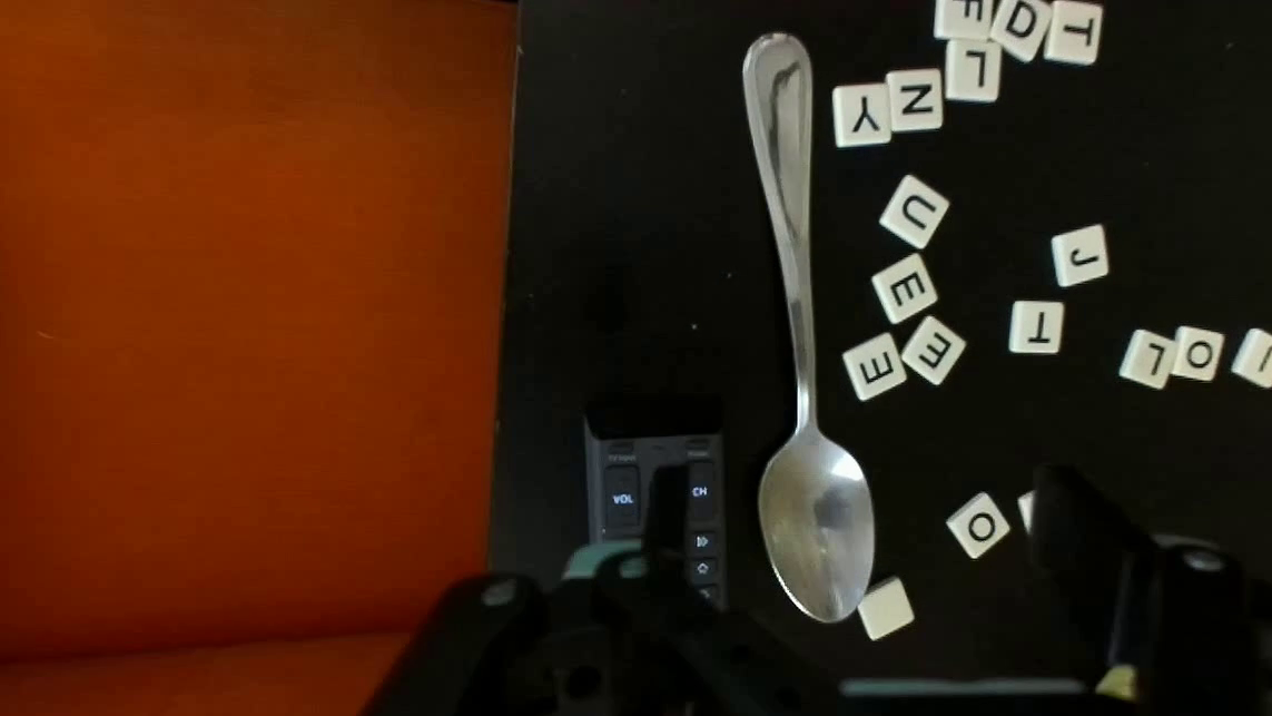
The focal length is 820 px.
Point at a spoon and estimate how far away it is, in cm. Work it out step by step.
Location: (814, 499)
Opposite edges: (751, 48), (831, 621)
Apparent size = √((831 − 751)² + (621 − 48)²) = 579 px
True size ≈ 19.1 cm
Depth = focal length × true size / apparent size = 820 × 19.1 / 579 = 27.1 cm
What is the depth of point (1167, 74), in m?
0.293
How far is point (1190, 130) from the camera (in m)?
0.299
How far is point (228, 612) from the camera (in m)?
0.681
